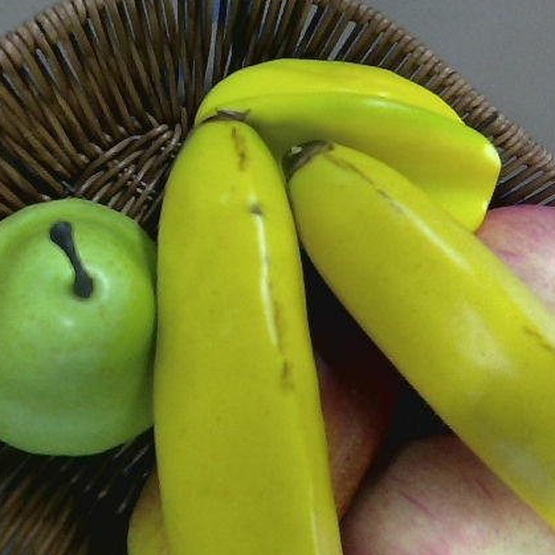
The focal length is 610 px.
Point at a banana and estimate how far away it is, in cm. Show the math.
Location: (504, 372)
Endpoints: (422, 394), (528, 291)
Size in the image = √((528 - 422)² + (394 - 291)²) = 148 px
Physical size ≈ 3.8 cm
Depth = focal length × physical size / size in the image = 610 × 3.8 / 148 = 15.7 cm
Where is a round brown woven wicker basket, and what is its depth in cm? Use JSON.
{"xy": [77, 105], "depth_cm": 21.3}
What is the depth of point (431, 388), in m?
0.16
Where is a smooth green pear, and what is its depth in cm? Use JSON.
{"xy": [53, 300], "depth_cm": 13.9}
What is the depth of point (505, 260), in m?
0.19
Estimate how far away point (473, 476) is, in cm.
18.5
